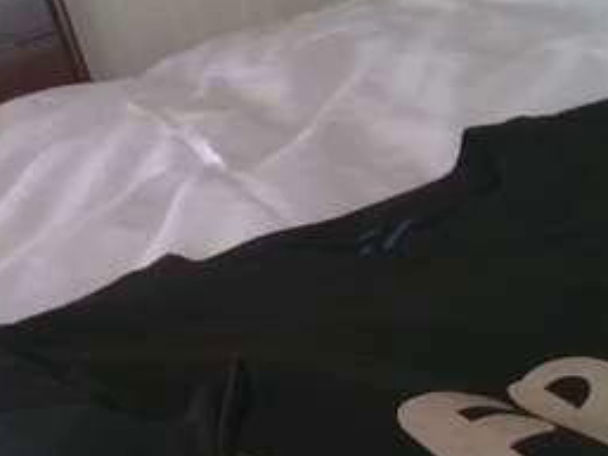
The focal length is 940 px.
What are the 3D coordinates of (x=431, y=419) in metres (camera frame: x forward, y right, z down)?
(0.248, 0.033, 0.050)

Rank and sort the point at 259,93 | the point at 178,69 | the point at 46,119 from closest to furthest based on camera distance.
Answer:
the point at 259,93, the point at 46,119, the point at 178,69

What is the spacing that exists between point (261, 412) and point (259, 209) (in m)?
0.23

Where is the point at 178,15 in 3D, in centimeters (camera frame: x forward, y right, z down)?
(340.5, -46.1, -77.7)

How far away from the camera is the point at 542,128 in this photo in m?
0.47

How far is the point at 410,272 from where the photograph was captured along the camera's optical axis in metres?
0.36

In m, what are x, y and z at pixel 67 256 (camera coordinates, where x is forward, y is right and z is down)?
(0.517, -0.134, 0.016)

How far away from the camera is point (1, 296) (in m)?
0.48

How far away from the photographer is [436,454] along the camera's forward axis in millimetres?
236

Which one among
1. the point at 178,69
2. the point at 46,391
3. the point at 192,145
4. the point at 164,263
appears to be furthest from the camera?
the point at 178,69

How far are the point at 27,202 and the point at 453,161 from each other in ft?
1.19

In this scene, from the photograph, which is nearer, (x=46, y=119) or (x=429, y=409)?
(x=429, y=409)

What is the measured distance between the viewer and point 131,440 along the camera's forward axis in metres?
0.23

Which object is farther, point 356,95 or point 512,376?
point 356,95

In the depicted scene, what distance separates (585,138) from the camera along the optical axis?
0.45m

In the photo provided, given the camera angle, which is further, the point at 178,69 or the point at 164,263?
the point at 178,69

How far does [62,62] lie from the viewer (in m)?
2.84

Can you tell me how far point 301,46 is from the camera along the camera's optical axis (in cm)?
101.1

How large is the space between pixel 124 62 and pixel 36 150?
257.1 centimetres

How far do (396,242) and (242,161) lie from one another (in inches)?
9.58

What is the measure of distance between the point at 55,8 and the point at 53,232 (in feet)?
7.85

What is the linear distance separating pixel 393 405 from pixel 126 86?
100.9 centimetres

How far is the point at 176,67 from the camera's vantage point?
124.9 centimetres
